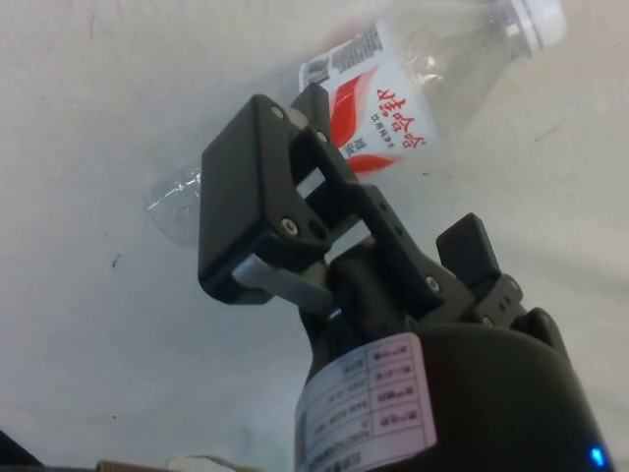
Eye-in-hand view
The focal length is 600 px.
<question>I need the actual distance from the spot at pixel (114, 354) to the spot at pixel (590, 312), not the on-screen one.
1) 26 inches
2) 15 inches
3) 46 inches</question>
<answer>2</answer>
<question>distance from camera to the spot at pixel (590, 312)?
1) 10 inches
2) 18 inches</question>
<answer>2</answer>
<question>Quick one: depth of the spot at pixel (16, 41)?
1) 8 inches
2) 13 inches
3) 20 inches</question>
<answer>2</answer>
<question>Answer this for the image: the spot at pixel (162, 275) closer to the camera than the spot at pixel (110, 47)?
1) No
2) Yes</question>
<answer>1</answer>
